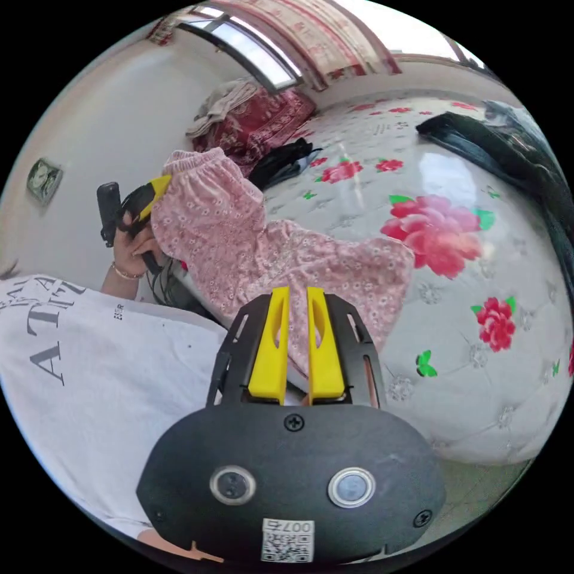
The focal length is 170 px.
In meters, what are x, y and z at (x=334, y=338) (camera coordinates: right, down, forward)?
(0.022, 0.022, 0.079)

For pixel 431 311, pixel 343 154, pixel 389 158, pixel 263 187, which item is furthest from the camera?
pixel 263 187

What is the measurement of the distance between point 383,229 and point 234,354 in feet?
1.060

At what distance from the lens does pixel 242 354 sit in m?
0.073

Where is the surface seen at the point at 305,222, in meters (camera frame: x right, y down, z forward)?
(0.042, -0.185, 0.411)

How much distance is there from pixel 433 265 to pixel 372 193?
0.229 m

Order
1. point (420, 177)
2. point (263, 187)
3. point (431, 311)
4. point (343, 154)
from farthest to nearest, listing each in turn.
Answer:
point (263, 187), point (343, 154), point (420, 177), point (431, 311)

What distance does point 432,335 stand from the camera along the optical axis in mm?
169

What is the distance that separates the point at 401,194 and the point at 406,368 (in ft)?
1.118

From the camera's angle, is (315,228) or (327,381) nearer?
(327,381)

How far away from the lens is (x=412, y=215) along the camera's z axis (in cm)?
24.8

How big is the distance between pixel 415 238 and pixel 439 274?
7.6 centimetres

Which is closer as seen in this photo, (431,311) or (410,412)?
(410,412)

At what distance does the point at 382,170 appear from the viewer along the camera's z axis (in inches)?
13.26

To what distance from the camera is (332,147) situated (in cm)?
53.7

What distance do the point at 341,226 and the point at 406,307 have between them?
21.5 cm

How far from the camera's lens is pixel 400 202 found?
272mm

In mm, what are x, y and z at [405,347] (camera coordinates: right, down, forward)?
(154, 71, 186)

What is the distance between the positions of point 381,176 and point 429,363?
42.6 cm

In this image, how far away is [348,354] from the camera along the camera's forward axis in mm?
71

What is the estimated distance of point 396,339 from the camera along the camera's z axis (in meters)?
0.197

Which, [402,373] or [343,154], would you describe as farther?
[343,154]

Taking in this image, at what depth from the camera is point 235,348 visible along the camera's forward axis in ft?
0.247
